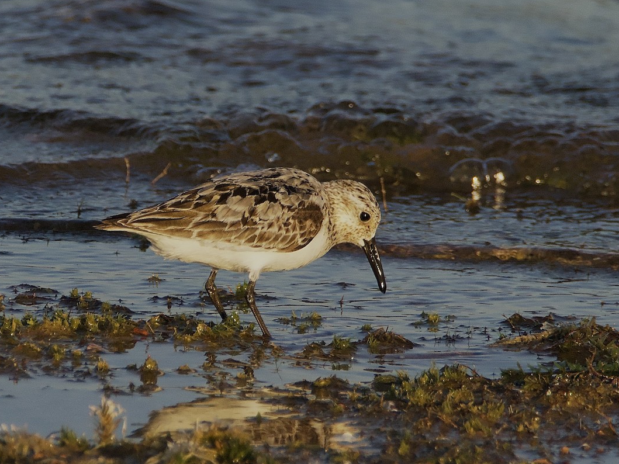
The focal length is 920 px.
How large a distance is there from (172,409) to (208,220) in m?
2.01

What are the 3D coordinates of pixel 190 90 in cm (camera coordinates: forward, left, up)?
(1429, 186, 220)

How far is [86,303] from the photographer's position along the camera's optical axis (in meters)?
7.01

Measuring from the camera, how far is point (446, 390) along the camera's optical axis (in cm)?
540

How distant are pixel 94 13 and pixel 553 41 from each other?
27.9 feet

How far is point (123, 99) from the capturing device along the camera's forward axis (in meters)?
13.9

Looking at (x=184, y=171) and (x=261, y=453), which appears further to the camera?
(x=184, y=171)

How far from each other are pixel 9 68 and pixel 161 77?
2467 mm

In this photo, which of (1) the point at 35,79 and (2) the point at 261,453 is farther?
(1) the point at 35,79

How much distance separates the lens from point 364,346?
6443 mm

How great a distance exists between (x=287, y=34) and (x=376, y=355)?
37.0ft

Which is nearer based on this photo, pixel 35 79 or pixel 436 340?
pixel 436 340

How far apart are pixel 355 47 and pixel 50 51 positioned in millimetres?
5235

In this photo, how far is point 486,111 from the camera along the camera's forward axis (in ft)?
44.2

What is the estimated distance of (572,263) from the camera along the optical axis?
9.06 m

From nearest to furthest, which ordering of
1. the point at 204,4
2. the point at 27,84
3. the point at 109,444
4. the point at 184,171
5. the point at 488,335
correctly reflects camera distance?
the point at 109,444
the point at 488,335
the point at 184,171
the point at 27,84
the point at 204,4

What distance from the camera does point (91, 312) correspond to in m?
6.87

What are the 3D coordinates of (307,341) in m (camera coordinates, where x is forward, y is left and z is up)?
(6.59, 0.01, -0.79)

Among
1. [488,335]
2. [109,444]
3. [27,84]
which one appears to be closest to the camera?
[109,444]

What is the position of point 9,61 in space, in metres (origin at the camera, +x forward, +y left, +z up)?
(15.02, 4.92, 2.80)

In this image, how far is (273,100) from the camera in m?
13.9

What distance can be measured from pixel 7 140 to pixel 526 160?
7063 millimetres

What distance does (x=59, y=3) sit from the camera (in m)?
17.4
